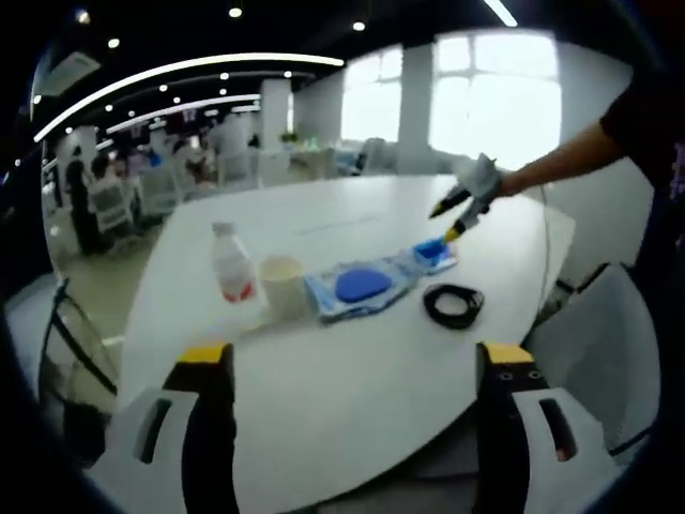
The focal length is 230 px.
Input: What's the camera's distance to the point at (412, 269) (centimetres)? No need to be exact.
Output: 45 cm
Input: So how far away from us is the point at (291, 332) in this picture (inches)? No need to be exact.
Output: 13 in
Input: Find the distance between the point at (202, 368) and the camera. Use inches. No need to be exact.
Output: 3 in
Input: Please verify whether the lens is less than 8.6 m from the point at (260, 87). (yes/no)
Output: yes
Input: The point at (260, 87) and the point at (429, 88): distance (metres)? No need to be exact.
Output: 4.40 m
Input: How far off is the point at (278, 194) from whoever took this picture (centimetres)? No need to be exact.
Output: 95 cm
